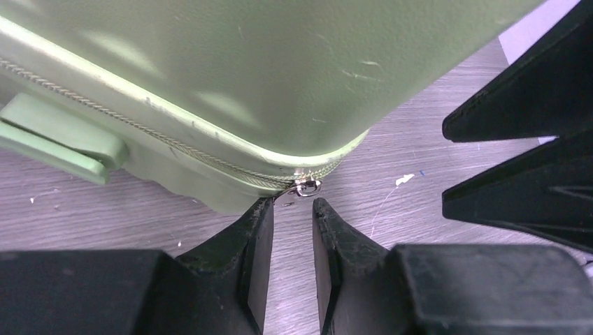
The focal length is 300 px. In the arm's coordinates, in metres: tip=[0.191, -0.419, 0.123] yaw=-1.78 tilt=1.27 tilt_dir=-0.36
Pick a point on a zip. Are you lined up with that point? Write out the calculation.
Zip: pixel (282, 183)
Going straight down, the gripper lands at: (291, 205)
Error right in the image: about -0.015 m
Error up in the image: about 0.002 m
Image right, in the arm's axes = (cos(yaw), sin(yaw)) = (cos(-1.78), sin(-1.78)) = (-0.208, -0.978)
Image up, in the arm's axes = (-sin(yaw), cos(yaw)) = (0.978, -0.208)
Move = error right * image right + error up * image up = -0.015 * (-0.208, -0.978) + 0.002 * (0.978, -0.208) = (0.005, 0.014) m
New position = tip + move = (0.191, -0.419) + (0.005, 0.014) = (0.196, -0.405) m
Length of the move = sqrt(0.005^2 + 0.014^2) = 0.015 m
Lined up (within 0.02 m)? 0.015 < 0.02, so yes
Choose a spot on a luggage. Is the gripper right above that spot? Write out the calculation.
Luggage: pixel (219, 95)
Going straight down, the gripper lands at: (291, 205)
Error right in the image: about -0.047 m
Error up in the image: about 0.016 m
Image right, in the arm's axes = (cos(yaw), sin(yaw)) = (cos(-1.78), sin(-1.78)) = (-0.208, -0.978)
Image up, in the arm's axes = (-sin(yaw), cos(yaw)) = (0.978, -0.208)
Move = error right * image right + error up * image up = -0.047 * (-0.208, -0.978) + 0.016 * (0.978, -0.208) = (0.025, 0.043) m
New position = tip + move = (0.191, -0.419) + (0.025, 0.043) = (0.216, -0.376) m
Length of the move = sqrt(0.025^2 + 0.043^2) = 0.050 m
Lined up (within 0.02 m)? 0.050 >= 0.02, so no
